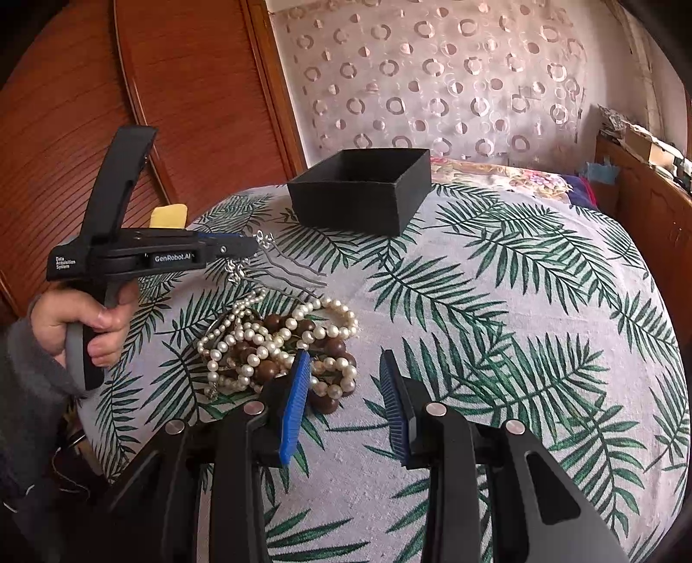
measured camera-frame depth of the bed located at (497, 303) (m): 0.169
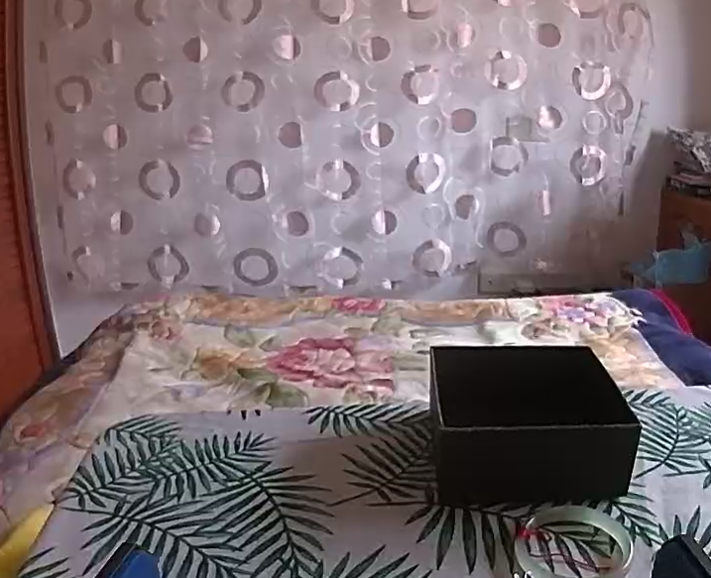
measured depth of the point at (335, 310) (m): 1.542
